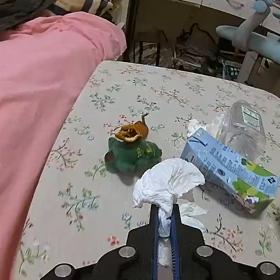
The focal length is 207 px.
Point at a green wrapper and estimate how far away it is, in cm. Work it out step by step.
Pixel: (133, 155)
Edge pixels: (105, 154), (160, 158)
Size in pixels = √((160 - 105)² + (158 - 154)²) = 55 px
True size ≈ 6.5 cm
Depth = focal length × true size / size in pixels = 207 × 6.5 / 55 = 24.5 cm
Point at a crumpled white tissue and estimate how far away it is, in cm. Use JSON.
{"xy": [167, 181], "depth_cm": 14.3}
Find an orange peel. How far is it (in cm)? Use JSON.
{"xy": [131, 132], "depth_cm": 24.0}
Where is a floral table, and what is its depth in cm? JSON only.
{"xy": [128, 88], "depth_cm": 37.9}
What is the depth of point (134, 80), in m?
0.40
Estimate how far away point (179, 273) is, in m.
0.07
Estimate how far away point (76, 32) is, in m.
0.49
